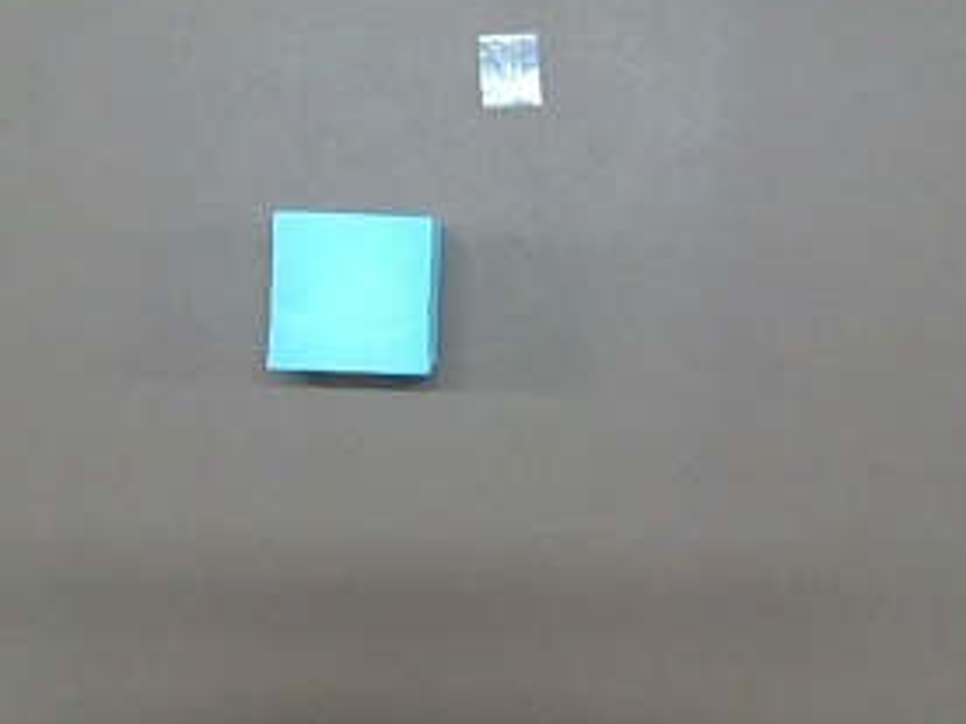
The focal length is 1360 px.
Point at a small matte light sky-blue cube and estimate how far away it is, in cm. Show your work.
Location: (351, 274)
Opposite edges: (270, 289), (434, 297)
Span in pixels = √((434 - 270)² + (297 - 289)²) = 164 px
Real span ≈ 6.3 cm
Distance from the camera = focal length × real span / span in pixels = 1360 × 6.3 / 164 = 52.2 cm
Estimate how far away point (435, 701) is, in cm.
58.0
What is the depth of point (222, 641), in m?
0.581
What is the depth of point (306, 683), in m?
0.581
